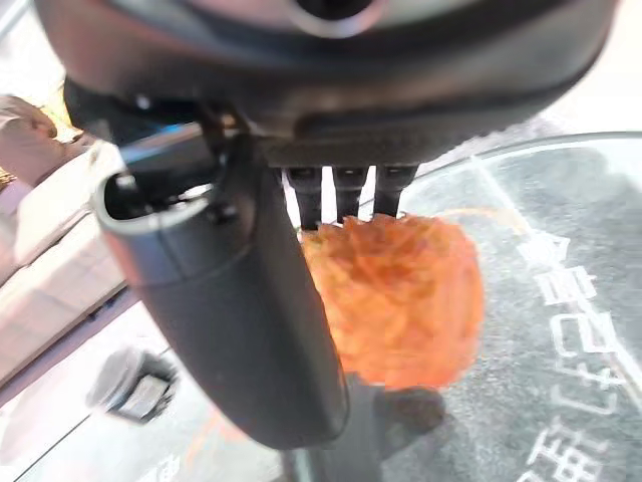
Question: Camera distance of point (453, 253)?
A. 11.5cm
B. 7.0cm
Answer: A

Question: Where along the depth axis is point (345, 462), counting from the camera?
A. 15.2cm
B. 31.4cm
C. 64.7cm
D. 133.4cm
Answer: A

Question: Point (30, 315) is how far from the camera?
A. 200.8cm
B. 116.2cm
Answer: B

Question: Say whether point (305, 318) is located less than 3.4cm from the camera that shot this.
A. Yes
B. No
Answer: B

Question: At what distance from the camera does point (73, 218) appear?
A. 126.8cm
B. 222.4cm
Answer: A

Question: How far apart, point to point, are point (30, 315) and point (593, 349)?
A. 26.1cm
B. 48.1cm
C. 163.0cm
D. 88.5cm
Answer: C

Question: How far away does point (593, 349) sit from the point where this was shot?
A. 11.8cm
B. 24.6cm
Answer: A

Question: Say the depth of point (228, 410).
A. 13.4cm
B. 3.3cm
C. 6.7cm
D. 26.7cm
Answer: C

